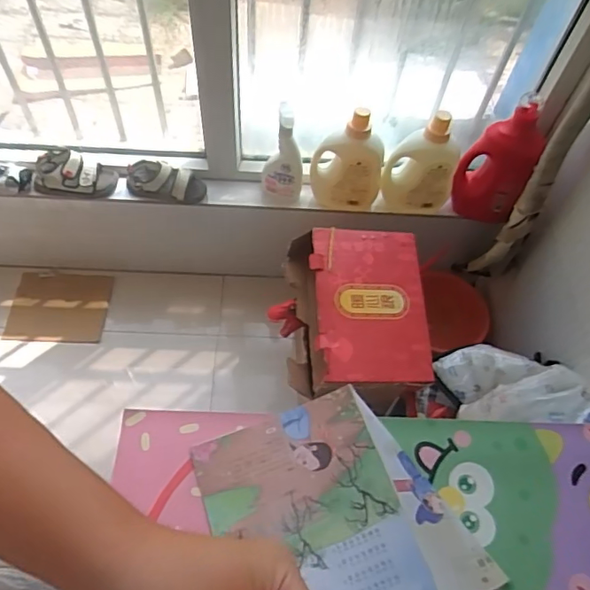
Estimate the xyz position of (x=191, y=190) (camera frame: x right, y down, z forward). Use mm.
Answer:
(-270, -274, 1367)

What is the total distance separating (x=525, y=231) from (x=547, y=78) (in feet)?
1.159

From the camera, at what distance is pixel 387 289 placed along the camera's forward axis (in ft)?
3.850

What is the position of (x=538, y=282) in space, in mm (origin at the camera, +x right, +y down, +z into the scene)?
(615, -32, 1323)

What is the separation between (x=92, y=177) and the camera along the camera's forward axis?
51.80 inches

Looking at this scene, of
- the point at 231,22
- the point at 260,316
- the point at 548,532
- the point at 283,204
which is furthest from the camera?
the point at 260,316

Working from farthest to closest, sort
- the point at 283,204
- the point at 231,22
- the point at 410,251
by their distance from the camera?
the point at 283,204 → the point at 410,251 → the point at 231,22

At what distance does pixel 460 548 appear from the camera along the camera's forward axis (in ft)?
1.540

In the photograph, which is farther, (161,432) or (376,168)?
(376,168)

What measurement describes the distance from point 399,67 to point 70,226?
113.7 cm

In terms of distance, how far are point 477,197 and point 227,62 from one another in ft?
2.355

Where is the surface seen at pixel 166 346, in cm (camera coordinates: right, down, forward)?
(-37.2, 14.9, 150.8)

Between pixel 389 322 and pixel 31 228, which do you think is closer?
pixel 389 322

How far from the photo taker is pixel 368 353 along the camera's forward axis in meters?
1.104

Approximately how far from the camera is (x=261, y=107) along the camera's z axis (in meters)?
1.287

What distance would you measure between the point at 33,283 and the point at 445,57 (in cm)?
131.5

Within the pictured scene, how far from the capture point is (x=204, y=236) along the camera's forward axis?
169.6 cm

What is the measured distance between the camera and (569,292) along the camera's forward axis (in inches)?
48.47

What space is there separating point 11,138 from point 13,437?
133.4 cm

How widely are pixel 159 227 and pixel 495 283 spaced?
3.468 feet

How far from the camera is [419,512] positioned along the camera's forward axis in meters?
0.479

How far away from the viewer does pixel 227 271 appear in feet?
5.542

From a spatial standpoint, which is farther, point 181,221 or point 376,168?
point 181,221
